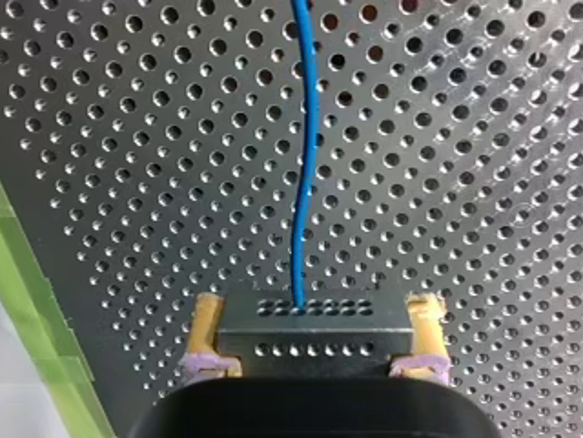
**Question:** How far is pixel x=195, y=256 from where the picture was taken (mm)?
**Answer:** 361 mm

**Question:** Does the camera see pixel x=263, y=254 from a shorter distance than pixel x=461, y=123? Answer yes or no.
**Answer:** no

**Question:** I'm wondering how far pixel x=518, y=199 is from pixel x=558, y=353. Report lengths in mm.
**Answer:** 126 mm

**Question:** Does pixel x=518, y=199 lie farther from the camera than pixel x=558, y=353? Answer yes or no.
**Answer:** no

**Question:** Say the depth of pixel x=410, y=119. Report lengths in mm.
**Answer:** 303 mm

**Question:** Compute the depth of pixel x=37, y=176 in camera coordinates. Report lengths in mm.
**Answer:** 344 mm

